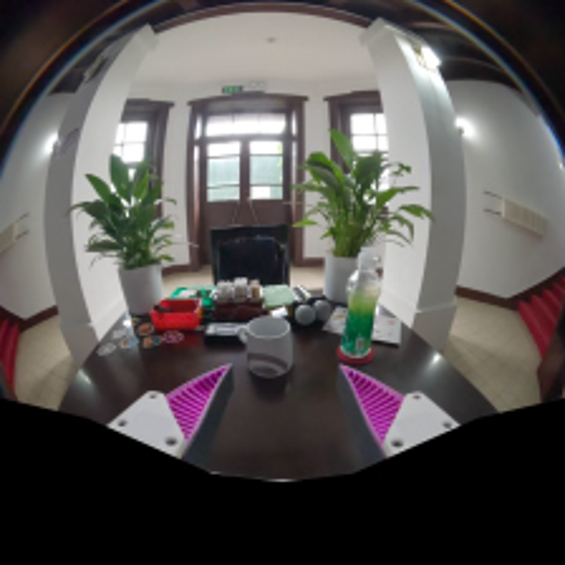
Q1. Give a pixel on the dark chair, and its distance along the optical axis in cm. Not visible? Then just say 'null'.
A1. (250, 256), 108.0 cm

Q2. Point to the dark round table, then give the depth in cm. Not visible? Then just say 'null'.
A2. (278, 417), 30.6 cm

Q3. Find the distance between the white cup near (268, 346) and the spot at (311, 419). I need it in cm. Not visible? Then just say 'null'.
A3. 15.0 cm

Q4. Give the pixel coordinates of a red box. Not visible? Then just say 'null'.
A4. (177, 316)

